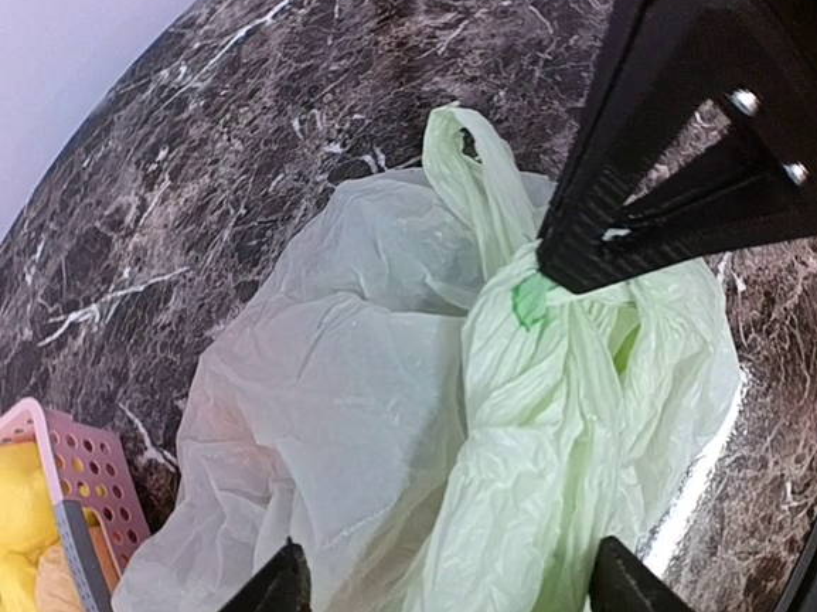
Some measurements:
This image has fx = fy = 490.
Input: Forward gap along the approach axis between gripper tips and the basket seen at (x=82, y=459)? Reply in plain English.
Output: About 101 mm, forward only.
Input: Exercise: find the lateral displacement from the fingertips to the basket. Reply in plain English.
Output: Approximately 209 mm left.
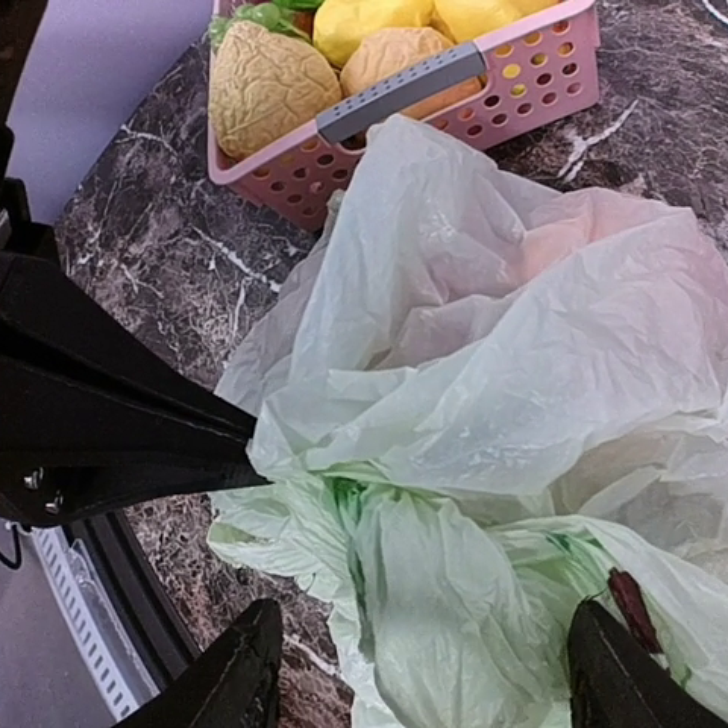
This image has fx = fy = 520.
Input: Forward gap along the approach axis between gripper tips and the pink slotted plastic basket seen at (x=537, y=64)? Reply in plain English.
Output: About 199 mm, forward only.
Input: Exercise: find the lateral displacement from the fingertips to the pink slotted plastic basket. Reply in plain English.
Output: Approximately 54 mm right.
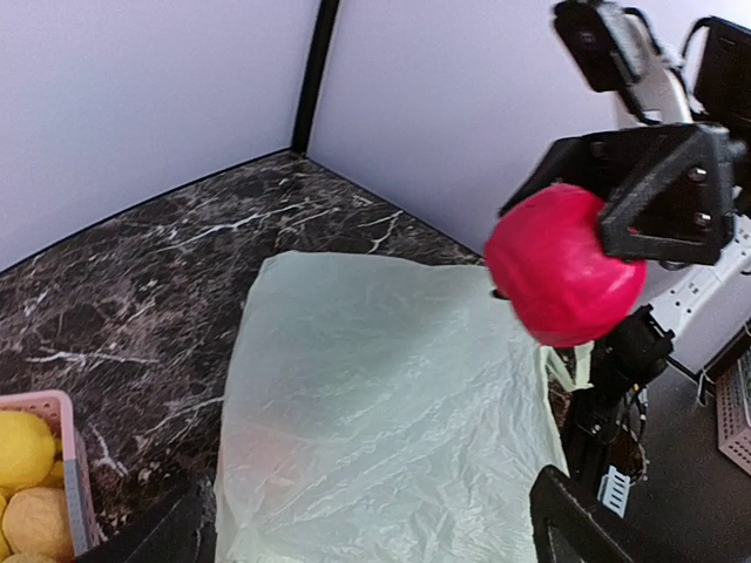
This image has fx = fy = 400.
Input: Forward gap along the approach axis between gripper tips and the translucent pale green plastic bag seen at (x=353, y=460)? Reply in plain English.
Output: About 191 mm, forward only.
Input: Exercise: find the lateral displacement from the fingertips to the basket seen at (x=53, y=405). Reply in plain English.
Output: Approximately 263 mm left.
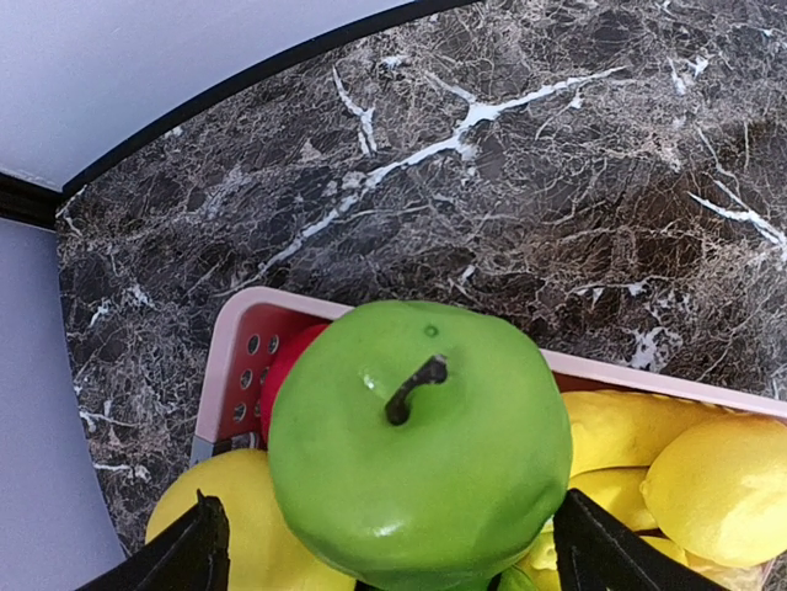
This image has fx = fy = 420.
Input: Exercise: find the lateral displacement from the fingertips to the apple seen at (x=419, y=446). Reply in plain English.
Output: Approximately 5 mm right.
